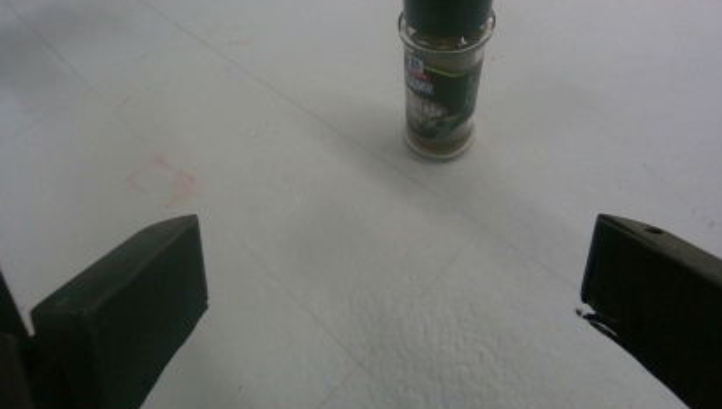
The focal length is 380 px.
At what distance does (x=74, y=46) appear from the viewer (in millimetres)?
337

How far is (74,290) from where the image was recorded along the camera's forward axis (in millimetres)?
60

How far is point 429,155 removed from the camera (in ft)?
0.724

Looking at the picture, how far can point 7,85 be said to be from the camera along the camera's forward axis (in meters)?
0.316

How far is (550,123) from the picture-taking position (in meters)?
0.231

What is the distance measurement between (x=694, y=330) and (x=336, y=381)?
0.438 ft

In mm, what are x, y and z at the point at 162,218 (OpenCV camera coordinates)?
(-119, 8, 225)

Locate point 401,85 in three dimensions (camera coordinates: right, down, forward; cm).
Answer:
(2.8, -8.2, 26.3)

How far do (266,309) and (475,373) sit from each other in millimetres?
101

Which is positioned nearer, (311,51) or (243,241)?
(243,241)

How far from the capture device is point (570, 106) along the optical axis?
0.778ft

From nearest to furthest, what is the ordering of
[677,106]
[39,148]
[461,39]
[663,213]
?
[461,39] → [663,213] → [677,106] → [39,148]

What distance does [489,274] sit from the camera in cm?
18.5

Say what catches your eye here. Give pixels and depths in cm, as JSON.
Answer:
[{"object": "spice jar", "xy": [441, 78], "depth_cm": 17.4}]

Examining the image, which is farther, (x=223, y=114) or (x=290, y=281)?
(x=223, y=114)

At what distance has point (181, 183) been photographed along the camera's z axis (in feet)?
0.783

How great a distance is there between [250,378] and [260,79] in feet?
0.679

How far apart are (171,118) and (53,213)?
0.314 feet
